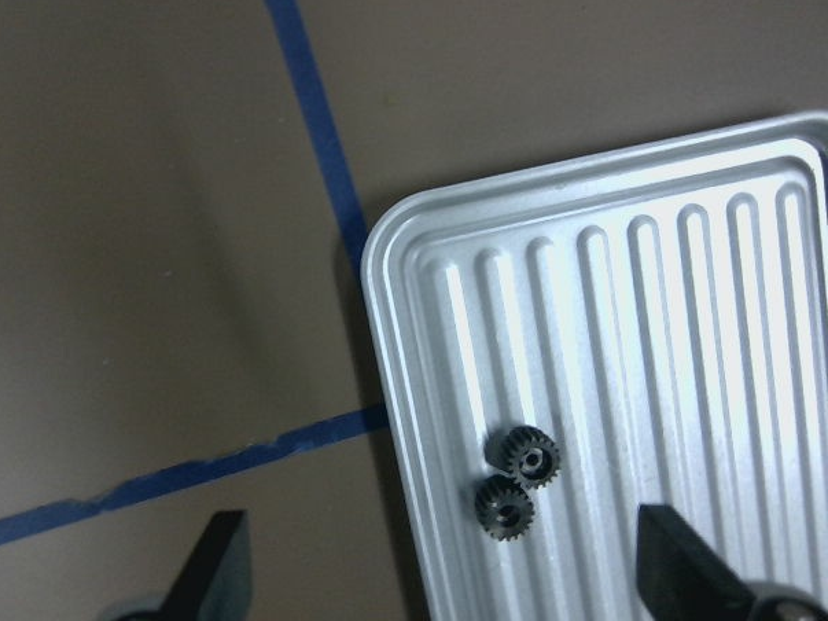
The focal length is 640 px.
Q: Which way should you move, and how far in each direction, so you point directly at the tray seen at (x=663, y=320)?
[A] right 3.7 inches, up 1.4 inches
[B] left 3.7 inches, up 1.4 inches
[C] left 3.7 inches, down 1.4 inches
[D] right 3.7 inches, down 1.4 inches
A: [A] right 3.7 inches, up 1.4 inches
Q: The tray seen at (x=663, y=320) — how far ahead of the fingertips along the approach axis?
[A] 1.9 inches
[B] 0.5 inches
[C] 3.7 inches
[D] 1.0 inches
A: [C] 3.7 inches
